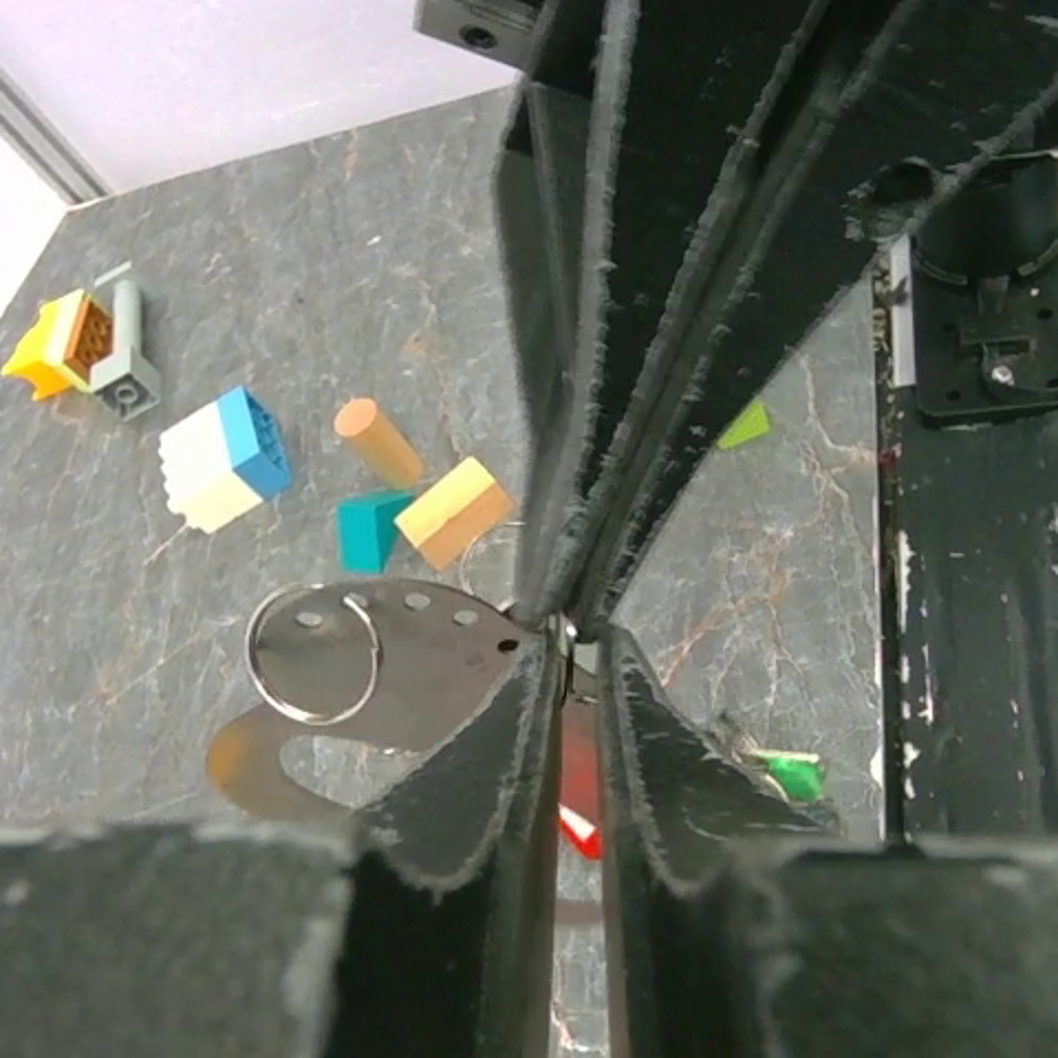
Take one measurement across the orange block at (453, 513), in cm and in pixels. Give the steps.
Physical size ≈ 4.8 cm
Opposite edges: (415, 546), (493, 481)
Size in pixels = √((493 − 415)² + (546 − 481)²) = 102 px
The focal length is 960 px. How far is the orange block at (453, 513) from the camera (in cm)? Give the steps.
Depth = focal length × physical size ÷ size in pixels = 960 × 4.8 ÷ 102 = 45.2 cm
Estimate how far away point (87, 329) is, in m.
0.671
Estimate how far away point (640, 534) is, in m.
0.133
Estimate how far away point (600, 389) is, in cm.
11.9
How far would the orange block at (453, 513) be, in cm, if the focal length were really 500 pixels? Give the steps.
Depth = focal length × physical size ÷ size in pixels = 500 × 4.8 ÷ 102 = 23.5 cm
